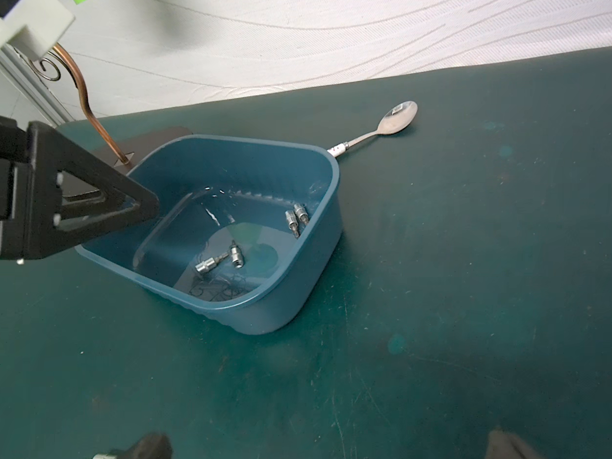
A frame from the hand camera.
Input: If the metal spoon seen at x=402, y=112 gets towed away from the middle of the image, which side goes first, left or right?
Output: right
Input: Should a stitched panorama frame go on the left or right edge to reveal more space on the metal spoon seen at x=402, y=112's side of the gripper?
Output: right
